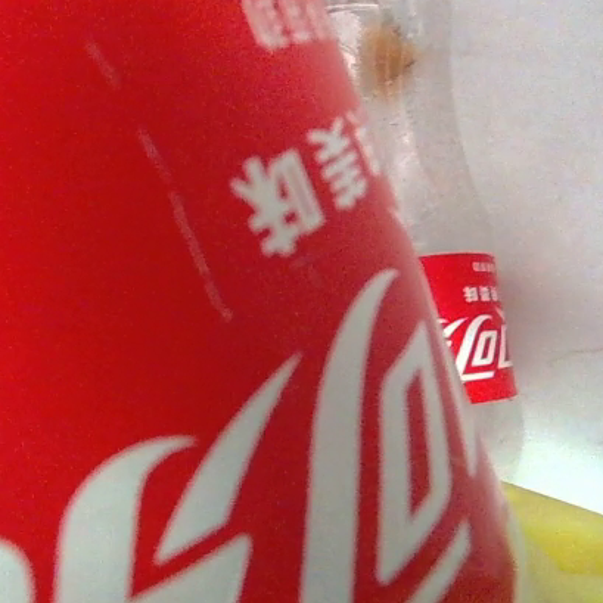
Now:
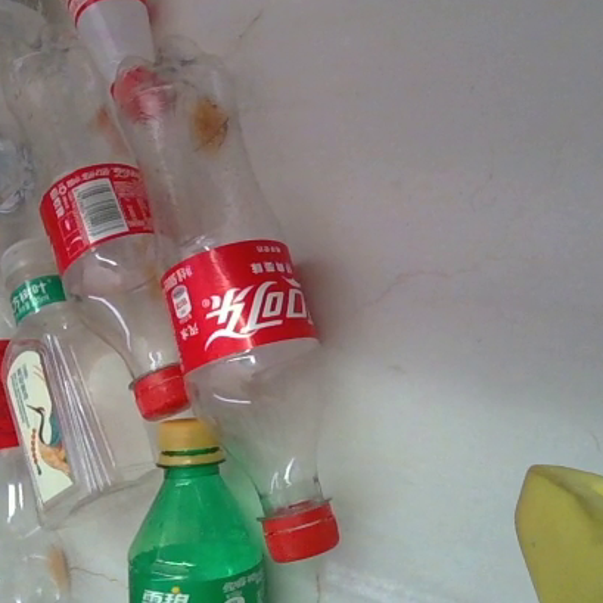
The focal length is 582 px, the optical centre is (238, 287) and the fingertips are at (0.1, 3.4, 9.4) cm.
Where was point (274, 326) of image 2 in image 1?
[484, 380]
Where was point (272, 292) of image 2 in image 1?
[485, 331]
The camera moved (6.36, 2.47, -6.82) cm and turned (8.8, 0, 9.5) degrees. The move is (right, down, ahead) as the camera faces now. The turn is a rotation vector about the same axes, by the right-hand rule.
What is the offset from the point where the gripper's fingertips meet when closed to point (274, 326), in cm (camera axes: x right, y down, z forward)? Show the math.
Match in image 1: (484, 380)
Lens distortion: small
Corrected for the turn = (484, 380) rotated by (-8.8, 0, -9.5) degrees = (512, 430)
Shift in x = 512 - 274 = 238 px
Pixels from centre = 512 - 238 = 274 px
Depth = (focal length × move right - pixels from centre × move ahead) / shift = (582 × 6.36 - 274 × (-6.82)) / 238 = (3701.52 - (-1868.68)) / 238 = 5570.2 / 238 = 23.4 cm
Right of the camera = (x - centre x) × depth / focal length = (274 - 238) × 23.4 / 582 = 1.4 cm
Down from the camera = (y - centre y) × depth / focal length = (326 - 287) × 23.4 / 582 = 1.6 cm
Offset = (right, down, depth) - fingertips = (1.4, 1.6, 23.4) - (0.1, 3.4, 9.4) = (1.3, -1.8, 14.0) cm
Between the fingers? no
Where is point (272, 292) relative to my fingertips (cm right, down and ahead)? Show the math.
Match in image 1: (485, 331)
Lens distortion: small
Corrected for the turn = (485, 331) rotated by (-8.8, 0, -9.5) degrees = (501, 380)
Shift in x = 501 - 272 = 229 px
Pixels from centre = 501 - 238 = 263 px
Depth = (focal length × move right - pixels from centre × move ahead) / shift = (582 × 6.36 - 263 × (-6.82)) / 229 = (3701.52 - (-1793.66)) / 229 = 5495.18 / 229 = 24.0 cm
Right of the camera = (x - centre x) × depth / focal length = (272 - 238) × 24.0 / 582 = 1.4 cm
Down from the camera = (y - centre y) × depth / focal length = (292 - 287) × 24.0 / 582 = 0.2 cm
Offset = (right, down, depth) - fingertips = (1.4, 0.2, 24.0) - (0.1, 3.4, 9.4) = (1.3, -3.2, 14.6) cm
Between the fingers? no
